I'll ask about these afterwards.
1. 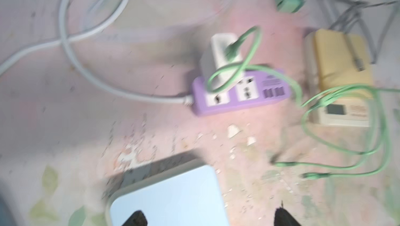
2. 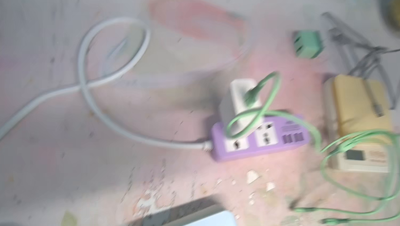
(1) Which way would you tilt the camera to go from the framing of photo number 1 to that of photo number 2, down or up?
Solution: Up
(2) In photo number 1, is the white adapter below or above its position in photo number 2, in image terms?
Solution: Above
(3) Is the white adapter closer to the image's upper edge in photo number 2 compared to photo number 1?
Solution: No
